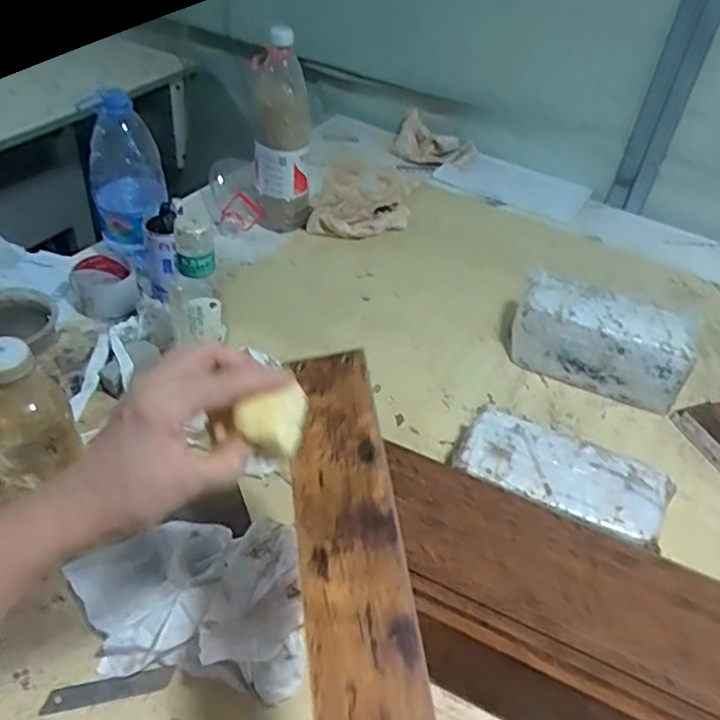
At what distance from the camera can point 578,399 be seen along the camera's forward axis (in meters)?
0.824

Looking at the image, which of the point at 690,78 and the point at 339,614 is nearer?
the point at 339,614

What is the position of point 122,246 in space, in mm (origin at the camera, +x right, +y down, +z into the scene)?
(-334, -159, 901)

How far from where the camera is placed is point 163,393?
0.364 meters

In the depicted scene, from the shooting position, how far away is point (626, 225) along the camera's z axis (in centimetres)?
121.0

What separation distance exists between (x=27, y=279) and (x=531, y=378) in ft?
2.301

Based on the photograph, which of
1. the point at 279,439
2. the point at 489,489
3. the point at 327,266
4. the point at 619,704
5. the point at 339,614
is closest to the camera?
the point at 339,614

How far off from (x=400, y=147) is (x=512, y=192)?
0.239m

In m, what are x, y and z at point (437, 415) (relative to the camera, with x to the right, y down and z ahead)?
(0.094, 0.067, 0.782)

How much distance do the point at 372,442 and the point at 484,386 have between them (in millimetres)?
440

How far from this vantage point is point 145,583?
57.5 centimetres

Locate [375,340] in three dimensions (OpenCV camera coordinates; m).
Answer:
(0.021, -0.025, 0.848)

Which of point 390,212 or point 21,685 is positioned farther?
point 390,212

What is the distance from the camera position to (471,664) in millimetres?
526

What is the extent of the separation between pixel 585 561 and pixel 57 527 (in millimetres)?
441

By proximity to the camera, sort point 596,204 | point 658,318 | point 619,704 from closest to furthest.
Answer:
point 619,704 → point 658,318 → point 596,204

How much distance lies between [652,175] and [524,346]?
574 millimetres

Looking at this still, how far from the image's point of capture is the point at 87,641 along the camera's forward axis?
53.5 centimetres

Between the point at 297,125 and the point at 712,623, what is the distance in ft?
2.597

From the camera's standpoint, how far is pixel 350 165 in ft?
3.938

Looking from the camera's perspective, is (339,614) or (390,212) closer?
(339,614)

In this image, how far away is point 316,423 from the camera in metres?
0.417

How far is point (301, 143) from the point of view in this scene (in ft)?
3.087
